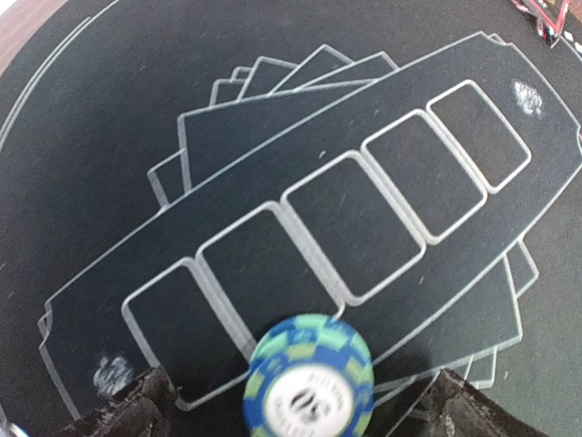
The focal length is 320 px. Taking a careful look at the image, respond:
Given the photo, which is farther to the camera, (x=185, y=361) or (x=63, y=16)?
(x=63, y=16)

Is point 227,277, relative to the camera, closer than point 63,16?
Yes

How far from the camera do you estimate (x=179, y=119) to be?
12.0 centimetres

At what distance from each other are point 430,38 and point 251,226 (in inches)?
4.83

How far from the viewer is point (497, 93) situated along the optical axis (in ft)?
0.391

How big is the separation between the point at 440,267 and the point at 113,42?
188 millimetres

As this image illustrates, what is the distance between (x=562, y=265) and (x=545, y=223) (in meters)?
0.020

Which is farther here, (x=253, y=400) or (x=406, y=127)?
(x=406, y=127)

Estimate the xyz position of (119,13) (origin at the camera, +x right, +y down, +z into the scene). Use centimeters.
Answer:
(-10.1, -12.0, 14.1)

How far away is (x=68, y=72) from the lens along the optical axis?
0.133m

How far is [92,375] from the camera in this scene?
3.85 inches

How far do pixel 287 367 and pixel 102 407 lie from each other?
0.179ft

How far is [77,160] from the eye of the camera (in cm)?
11.9

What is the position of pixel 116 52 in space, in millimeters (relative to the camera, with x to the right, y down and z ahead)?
(-91, -86, 133)

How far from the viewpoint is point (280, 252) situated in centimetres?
10.6

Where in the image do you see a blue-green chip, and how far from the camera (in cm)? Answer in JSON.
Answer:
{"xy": [308, 378], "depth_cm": 8.6}

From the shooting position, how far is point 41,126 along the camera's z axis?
4.94 inches

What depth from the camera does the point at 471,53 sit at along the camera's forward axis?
0.125 m
